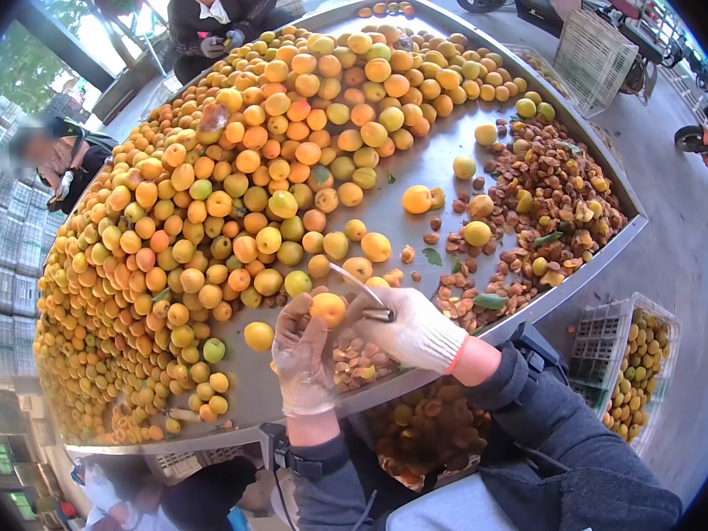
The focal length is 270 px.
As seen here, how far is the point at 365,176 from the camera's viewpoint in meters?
0.46

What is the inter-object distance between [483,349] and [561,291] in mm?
208

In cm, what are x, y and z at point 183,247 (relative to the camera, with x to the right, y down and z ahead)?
(-29.5, -3.3, 40.6)

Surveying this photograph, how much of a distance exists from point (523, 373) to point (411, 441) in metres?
0.36

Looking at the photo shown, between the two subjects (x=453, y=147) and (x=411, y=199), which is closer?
(x=411, y=199)

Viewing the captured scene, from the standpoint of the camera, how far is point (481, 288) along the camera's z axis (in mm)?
406

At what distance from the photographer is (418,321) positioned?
257 millimetres

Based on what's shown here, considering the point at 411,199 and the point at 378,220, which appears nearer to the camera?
the point at 411,199

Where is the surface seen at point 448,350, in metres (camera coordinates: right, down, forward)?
(0.092, 0.082, 0.245)

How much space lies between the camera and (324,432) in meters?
0.28

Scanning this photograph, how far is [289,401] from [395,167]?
0.44 metres

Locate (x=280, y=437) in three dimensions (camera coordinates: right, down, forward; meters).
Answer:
(-0.091, 0.215, 0.281)

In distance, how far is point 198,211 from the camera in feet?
1.33

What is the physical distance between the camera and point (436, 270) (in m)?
0.42

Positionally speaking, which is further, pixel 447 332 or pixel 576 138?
pixel 576 138

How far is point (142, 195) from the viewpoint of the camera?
35.1 centimetres

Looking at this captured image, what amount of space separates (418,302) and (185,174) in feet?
1.34

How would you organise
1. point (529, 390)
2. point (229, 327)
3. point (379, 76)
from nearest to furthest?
point (529, 390) < point (379, 76) < point (229, 327)

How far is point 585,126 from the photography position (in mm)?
384

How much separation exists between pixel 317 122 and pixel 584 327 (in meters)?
1.00

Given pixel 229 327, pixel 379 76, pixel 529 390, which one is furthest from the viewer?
pixel 229 327

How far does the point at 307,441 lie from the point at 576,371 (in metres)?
0.87

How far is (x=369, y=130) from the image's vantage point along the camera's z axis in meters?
0.42
